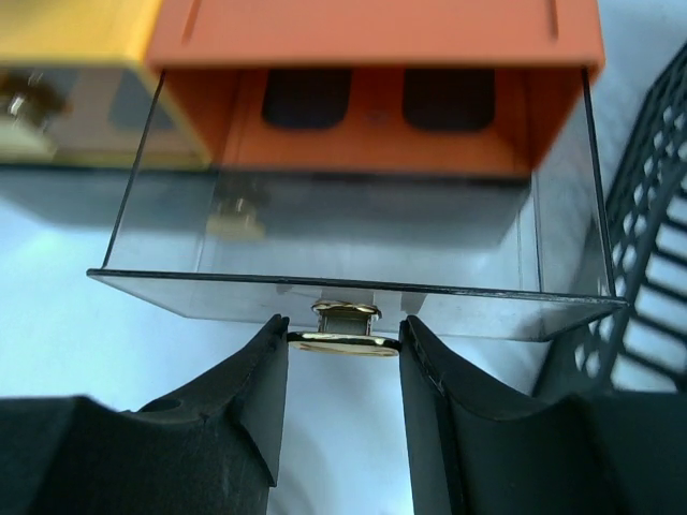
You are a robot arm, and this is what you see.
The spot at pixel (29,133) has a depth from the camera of 191 mm.
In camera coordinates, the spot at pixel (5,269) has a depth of 302 mm.
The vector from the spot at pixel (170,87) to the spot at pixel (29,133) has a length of 79 mm.
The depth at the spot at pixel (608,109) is 310 mm.
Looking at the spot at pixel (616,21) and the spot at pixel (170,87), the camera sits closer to the spot at pixel (170,87).
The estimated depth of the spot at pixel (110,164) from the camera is 230 mm.
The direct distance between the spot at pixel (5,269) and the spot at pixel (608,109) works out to 456 mm.
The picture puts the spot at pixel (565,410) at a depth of 35 mm.
